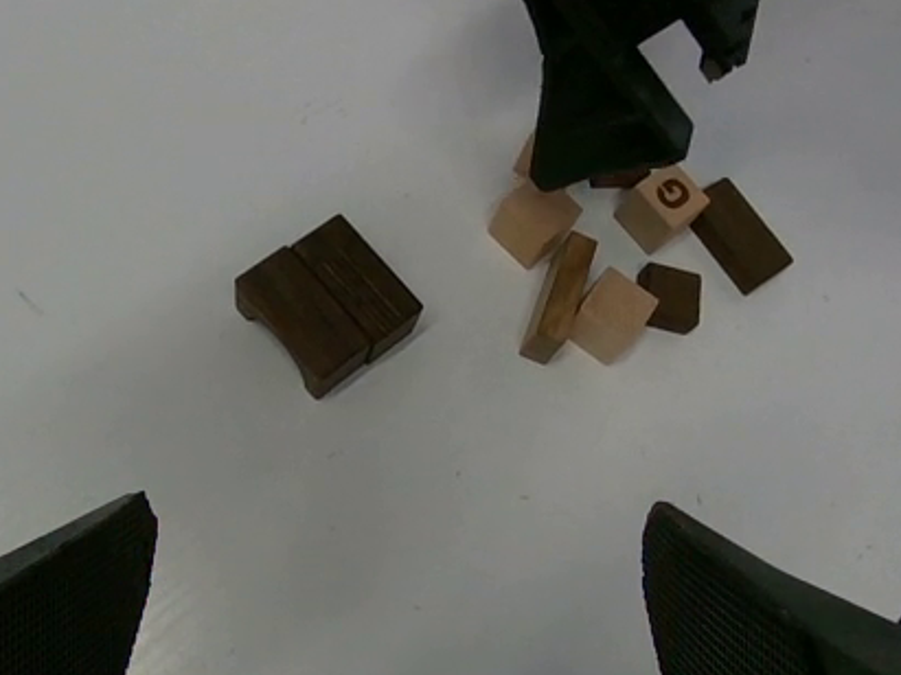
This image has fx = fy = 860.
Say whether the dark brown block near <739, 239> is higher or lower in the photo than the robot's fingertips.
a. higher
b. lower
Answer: a
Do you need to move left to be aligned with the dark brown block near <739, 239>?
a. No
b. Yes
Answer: a
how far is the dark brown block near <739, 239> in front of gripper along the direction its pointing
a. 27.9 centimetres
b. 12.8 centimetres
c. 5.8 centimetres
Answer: a
